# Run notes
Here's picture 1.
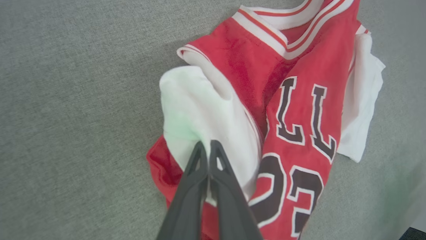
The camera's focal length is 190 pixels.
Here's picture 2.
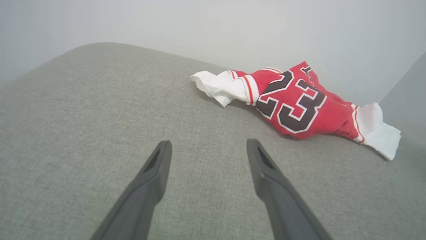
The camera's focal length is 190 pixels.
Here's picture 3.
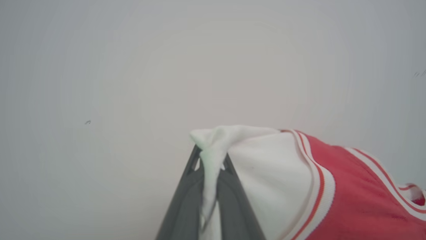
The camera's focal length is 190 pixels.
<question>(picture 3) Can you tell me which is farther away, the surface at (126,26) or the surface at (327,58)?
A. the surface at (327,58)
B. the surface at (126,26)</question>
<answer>A</answer>
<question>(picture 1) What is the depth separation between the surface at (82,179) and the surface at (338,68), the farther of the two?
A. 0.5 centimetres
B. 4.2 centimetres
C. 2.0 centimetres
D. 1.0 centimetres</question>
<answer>B</answer>
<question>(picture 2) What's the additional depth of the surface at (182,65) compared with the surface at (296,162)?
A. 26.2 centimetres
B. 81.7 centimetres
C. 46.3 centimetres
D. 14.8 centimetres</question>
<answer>D</answer>
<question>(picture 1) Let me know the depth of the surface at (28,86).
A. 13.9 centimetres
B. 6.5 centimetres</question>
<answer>A</answer>
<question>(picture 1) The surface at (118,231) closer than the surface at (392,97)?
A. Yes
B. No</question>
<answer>A</answer>
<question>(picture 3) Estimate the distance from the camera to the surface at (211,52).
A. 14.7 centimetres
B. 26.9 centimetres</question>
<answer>B</answer>
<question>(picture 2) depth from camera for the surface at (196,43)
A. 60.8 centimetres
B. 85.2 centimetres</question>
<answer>A</answer>
